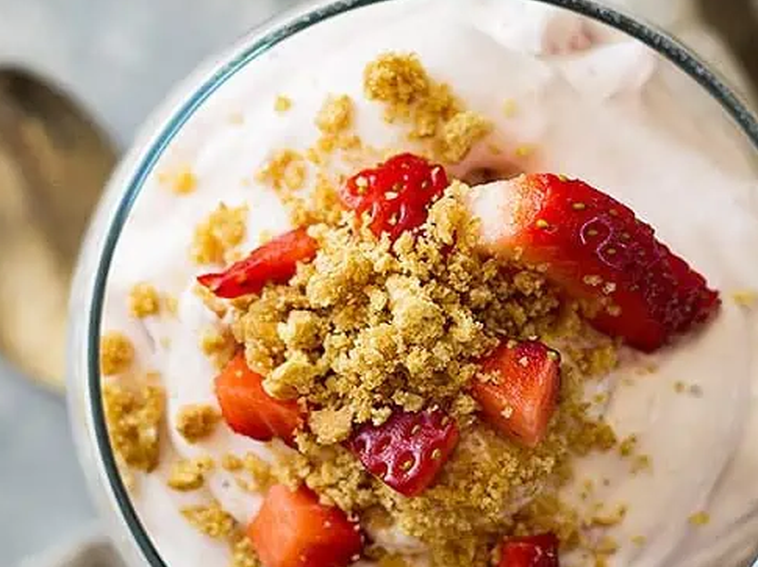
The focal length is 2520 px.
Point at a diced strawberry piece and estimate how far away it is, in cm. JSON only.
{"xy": [596, 256], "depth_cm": 26.4}
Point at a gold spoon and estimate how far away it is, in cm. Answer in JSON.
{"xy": [21, 211], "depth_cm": 33.9}
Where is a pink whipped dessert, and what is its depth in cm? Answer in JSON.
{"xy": [458, 350], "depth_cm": 26.2}
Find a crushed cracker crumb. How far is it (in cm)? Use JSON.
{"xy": [135, 420], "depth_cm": 28.0}
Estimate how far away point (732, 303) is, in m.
0.28
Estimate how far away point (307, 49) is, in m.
0.28
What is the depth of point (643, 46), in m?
0.29
